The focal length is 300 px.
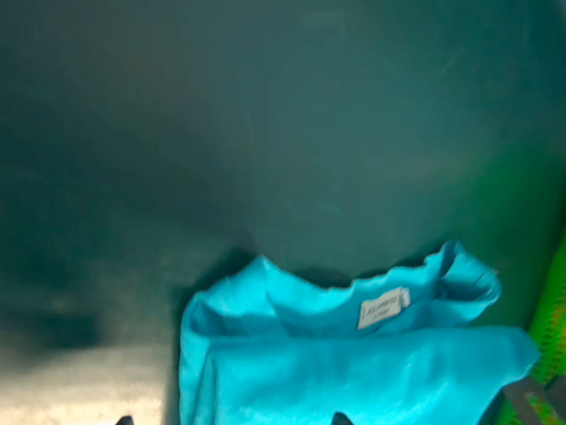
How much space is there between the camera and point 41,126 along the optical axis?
0.263ft

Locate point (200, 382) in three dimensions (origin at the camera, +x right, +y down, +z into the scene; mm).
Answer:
(-33, 64, 115)

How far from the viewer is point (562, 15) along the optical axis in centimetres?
26.8

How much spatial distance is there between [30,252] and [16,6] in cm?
6.3

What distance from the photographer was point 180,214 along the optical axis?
11.0 cm

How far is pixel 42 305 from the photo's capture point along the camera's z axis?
8.6cm

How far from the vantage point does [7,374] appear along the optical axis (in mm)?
82

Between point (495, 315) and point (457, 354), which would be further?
point (495, 315)

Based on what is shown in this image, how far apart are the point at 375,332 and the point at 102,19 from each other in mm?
191

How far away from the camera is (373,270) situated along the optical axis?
18.8 cm

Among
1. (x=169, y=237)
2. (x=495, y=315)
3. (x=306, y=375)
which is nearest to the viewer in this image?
(x=169, y=237)

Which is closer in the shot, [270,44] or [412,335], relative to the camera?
[270,44]

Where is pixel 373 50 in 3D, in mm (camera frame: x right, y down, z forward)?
(41, -71, 157)

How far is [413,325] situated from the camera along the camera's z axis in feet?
0.67

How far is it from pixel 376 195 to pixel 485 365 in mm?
114

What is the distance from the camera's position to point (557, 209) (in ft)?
1.14

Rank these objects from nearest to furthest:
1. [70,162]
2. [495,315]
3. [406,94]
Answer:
[70,162] < [406,94] < [495,315]

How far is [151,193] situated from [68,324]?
1.98 inches

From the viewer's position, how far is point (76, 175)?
0.09m

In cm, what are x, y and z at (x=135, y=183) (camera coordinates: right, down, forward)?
(-5.1, -0.9, 9.8)

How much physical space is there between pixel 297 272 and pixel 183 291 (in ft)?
0.19

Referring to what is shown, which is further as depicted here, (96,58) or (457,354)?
(457,354)

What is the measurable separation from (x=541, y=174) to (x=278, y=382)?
0.30 metres
